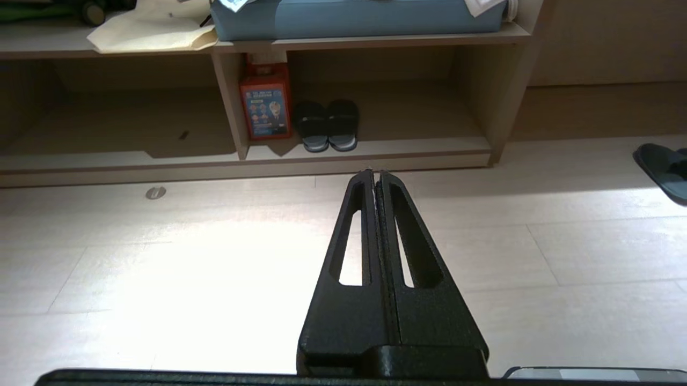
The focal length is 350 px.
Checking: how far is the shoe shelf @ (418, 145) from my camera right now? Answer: 1131 millimeters
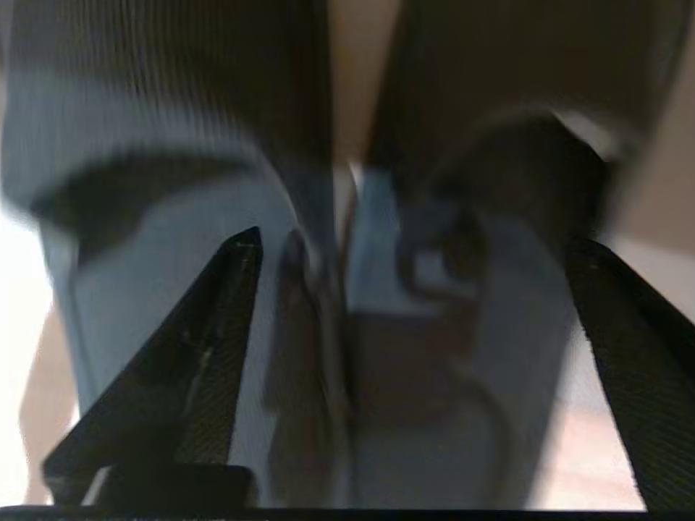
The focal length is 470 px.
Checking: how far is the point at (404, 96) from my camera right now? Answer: 152 millimeters
